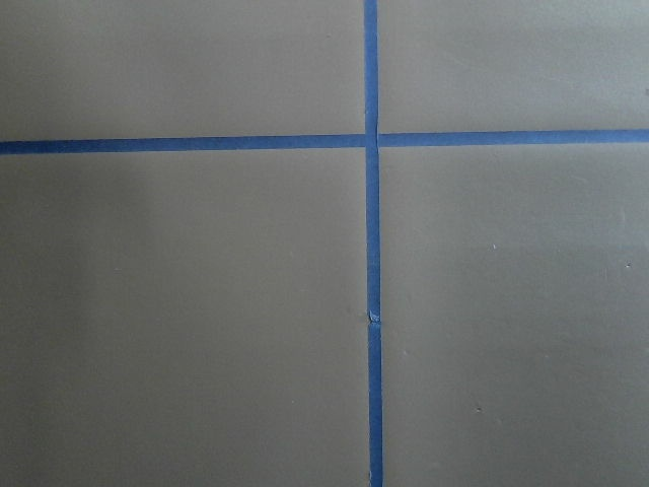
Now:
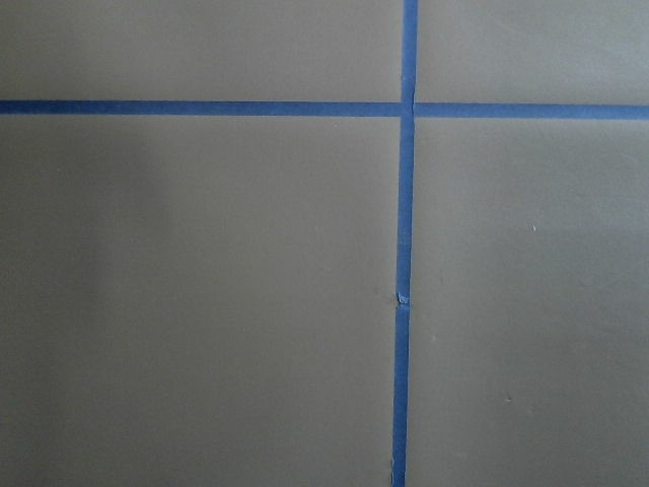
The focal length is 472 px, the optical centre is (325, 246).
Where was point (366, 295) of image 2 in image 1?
[339, 315]
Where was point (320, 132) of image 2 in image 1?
[292, 163]
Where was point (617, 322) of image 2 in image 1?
[576, 332]
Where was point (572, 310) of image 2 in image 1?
[533, 323]
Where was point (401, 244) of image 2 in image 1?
[370, 265]
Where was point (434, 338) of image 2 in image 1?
[405, 353]
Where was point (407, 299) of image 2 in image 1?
[378, 317]
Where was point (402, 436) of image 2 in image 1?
[378, 449]
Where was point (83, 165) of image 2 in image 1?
[70, 200]
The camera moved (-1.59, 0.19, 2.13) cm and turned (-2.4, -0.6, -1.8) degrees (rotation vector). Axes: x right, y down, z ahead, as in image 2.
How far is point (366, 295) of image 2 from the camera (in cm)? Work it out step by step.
Same point in image 1: (339, 315)
Lens distortion: small
Without the rotation = (339, 315) rotated by (2.4, 0.6, 1.8) degrees = (342, 295)
Disparity in x = 342 − 366 = -24 px
Pixels from centre = 342 − 325 = 17 px
Depth = (focal length × move right − pixels from centre × move ahead) ÷ disparity = (472 × (-1.59) − 17 × 2.13) ÷ (-24) = (-750.48 − 36.21) ÷ (-24) = -786.69 ÷ (-24) = 32.8 cm
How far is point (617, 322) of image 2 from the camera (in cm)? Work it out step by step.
Same point in image 1: (576, 332)
Lens distortion: small
Without the rotation = (576, 332) rotated by (2.4, 0.6, 1.8) degrees = (578, 320)
Disparity in x = 578 − 617 = -39 px
Pixels from centre = 578 − 325 = 253 px
Depth = (focal length × move right − pixels from centre × move ahead) ÷ disparity = (472 × (-1.59) − 253 × 2.13) ÷ (-39) = (-750.48 − 538.89) ÷ (-39) = -1289.37 ÷ (-39) = 33.1 cm
